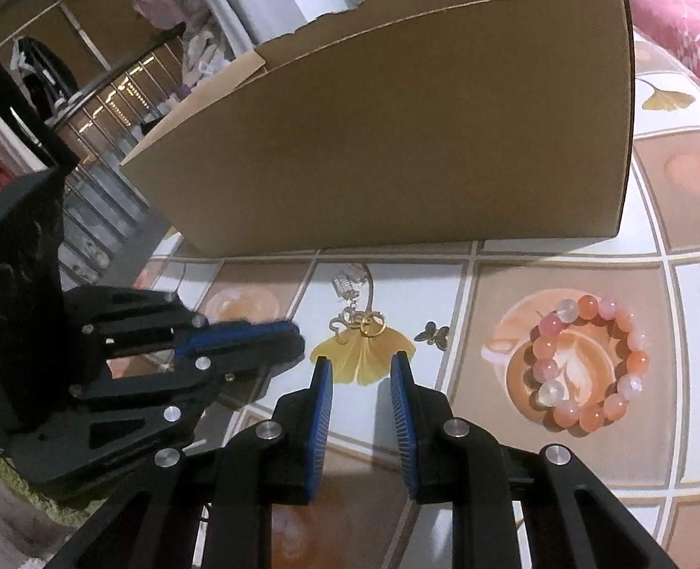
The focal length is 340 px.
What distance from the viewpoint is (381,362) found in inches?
5.76

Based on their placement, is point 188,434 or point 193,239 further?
point 193,239

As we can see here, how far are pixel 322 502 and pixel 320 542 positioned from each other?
0.018m

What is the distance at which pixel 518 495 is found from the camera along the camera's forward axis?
0.061m

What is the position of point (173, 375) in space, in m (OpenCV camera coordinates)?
(-0.071, 0.037, 0.119)

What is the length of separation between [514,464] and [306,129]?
13.7 cm

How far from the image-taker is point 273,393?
0.163 metres

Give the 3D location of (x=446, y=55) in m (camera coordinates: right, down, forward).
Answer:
(0.030, -0.072, 0.085)

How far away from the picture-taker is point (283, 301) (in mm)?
199

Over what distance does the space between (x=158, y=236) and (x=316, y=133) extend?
1.948 m

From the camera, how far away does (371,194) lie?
15.4 cm

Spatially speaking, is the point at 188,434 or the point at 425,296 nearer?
the point at 188,434

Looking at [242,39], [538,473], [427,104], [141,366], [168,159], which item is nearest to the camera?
[538,473]

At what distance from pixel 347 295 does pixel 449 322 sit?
0.059m

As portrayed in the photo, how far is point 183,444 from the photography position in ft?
0.338

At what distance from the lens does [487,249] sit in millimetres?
154

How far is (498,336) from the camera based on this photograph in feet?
0.418

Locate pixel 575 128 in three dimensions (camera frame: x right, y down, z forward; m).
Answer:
(0.078, -0.055, 0.089)

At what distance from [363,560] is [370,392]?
0.239 ft

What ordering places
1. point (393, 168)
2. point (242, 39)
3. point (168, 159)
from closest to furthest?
point (393, 168), point (168, 159), point (242, 39)

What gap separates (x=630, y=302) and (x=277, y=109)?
0.165m

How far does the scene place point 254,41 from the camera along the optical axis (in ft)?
4.769

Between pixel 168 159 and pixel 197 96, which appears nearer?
pixel 168 159
